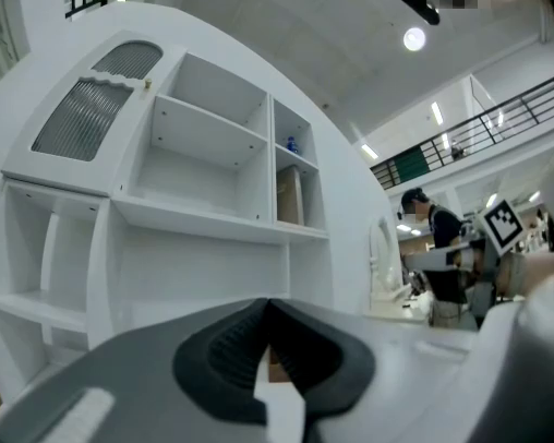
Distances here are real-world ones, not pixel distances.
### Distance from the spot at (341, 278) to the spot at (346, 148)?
55.2 inches

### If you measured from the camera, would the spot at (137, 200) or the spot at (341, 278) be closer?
The spot at (137, 200)

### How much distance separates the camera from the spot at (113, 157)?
9.3 inches

